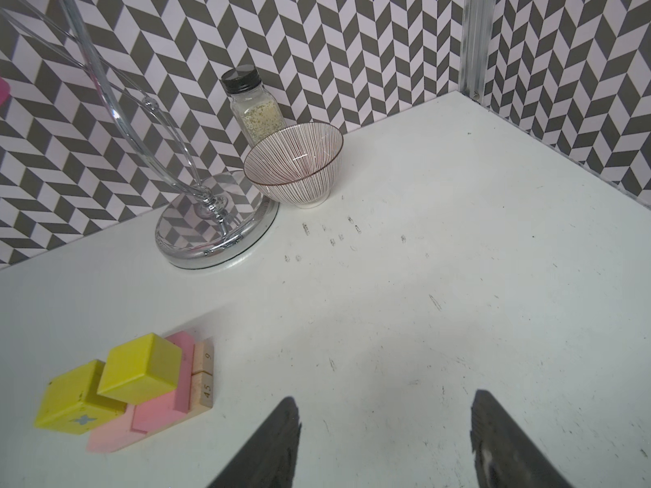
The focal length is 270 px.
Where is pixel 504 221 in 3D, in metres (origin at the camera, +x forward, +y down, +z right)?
(0.247, -0.022, 0.181)

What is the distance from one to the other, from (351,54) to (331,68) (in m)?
0.034

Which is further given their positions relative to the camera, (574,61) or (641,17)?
(574,61)

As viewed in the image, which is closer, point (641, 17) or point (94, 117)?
point (641, 17)

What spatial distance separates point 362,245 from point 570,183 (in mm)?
232

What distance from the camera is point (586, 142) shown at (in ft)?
1.010

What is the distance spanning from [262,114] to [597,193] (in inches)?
15.12

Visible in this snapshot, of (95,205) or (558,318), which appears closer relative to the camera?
(558,318)

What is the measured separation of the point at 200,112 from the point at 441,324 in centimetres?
40.7

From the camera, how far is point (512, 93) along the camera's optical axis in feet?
1.334

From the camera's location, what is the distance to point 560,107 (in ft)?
1.093

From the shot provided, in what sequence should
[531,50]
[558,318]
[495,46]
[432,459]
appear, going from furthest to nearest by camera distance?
[495,46]
[531,50]
[558,318]
[432,459]

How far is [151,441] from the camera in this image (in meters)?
0.228

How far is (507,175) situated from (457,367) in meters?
0.224

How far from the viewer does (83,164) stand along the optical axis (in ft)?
1.412

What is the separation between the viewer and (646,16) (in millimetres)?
220

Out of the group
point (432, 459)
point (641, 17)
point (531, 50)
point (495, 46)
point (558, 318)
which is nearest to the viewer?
point (432, 459)

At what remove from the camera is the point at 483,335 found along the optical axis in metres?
0.188

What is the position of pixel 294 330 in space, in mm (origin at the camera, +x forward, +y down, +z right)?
(247, 73, -25)

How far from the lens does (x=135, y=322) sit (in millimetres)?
318

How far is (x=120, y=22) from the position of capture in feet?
1.172

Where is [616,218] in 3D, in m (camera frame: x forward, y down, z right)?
(0.210, -0.025, 0.272)

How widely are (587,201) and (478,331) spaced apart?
18.3 cm
